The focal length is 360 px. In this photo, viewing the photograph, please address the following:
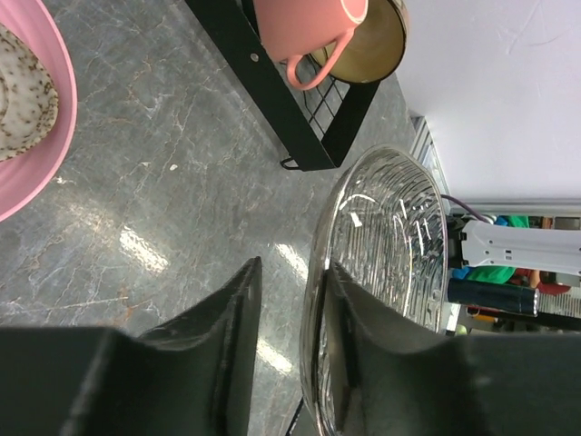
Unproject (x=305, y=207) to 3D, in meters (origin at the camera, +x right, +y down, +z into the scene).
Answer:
(0.013, -0.016, 0.490)

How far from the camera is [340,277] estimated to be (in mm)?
114

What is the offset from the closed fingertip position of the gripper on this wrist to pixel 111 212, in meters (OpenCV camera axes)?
(-0.150, -0.024, 0.142)

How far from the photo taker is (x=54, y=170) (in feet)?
0.767

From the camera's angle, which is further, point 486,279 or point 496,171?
point 486,279

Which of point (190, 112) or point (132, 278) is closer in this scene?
point (132, 278)

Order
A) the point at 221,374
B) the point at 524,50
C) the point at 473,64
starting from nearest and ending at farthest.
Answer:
the point at 221,374 < the point at 524,50 < the point at 473,64

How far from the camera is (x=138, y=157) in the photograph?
1.009 ft

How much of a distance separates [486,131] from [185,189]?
27.84 inches

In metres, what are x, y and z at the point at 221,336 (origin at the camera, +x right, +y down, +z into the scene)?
(-0.015, 0.023, 0.071)

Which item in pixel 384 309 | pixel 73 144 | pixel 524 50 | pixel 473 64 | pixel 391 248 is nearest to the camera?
pixel 384 309

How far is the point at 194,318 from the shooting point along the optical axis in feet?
0.275

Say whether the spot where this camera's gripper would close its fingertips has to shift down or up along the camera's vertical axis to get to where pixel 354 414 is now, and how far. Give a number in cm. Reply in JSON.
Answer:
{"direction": "down", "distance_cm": 2.1}

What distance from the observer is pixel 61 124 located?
24.0 centimetres

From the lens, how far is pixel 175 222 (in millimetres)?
338

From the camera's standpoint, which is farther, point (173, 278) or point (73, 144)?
point (173, 278)

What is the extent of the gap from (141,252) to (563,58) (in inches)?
29.13

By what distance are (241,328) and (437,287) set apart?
0.171 meters

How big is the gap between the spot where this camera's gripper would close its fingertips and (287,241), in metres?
0.314

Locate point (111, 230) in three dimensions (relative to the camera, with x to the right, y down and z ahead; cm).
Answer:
(-15.2, 0.9, 29.2)

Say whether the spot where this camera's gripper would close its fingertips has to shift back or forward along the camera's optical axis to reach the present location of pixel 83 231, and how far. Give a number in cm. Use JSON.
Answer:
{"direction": "forward", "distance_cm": 12.6}

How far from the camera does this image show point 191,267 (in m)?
0.352

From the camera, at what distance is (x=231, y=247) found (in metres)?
0.391

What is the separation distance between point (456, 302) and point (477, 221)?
492 mm

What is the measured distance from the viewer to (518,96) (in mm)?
695

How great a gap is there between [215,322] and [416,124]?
0.821m

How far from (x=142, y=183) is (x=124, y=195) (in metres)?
0.020
